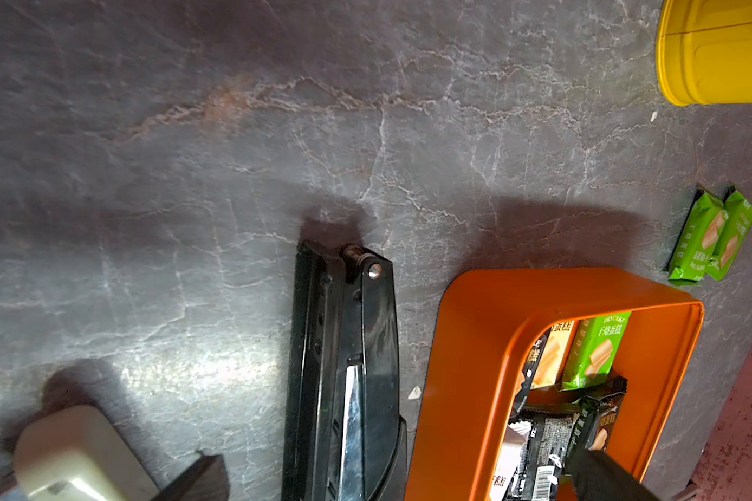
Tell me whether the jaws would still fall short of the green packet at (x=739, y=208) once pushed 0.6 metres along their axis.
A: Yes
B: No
B

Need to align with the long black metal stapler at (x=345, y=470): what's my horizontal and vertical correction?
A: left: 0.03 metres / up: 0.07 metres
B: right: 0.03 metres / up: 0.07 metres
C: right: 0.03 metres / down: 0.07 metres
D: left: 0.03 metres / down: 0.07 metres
D

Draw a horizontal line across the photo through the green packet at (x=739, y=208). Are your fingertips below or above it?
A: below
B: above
A

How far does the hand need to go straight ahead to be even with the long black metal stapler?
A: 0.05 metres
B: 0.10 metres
A

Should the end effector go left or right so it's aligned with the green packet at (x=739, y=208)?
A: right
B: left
A

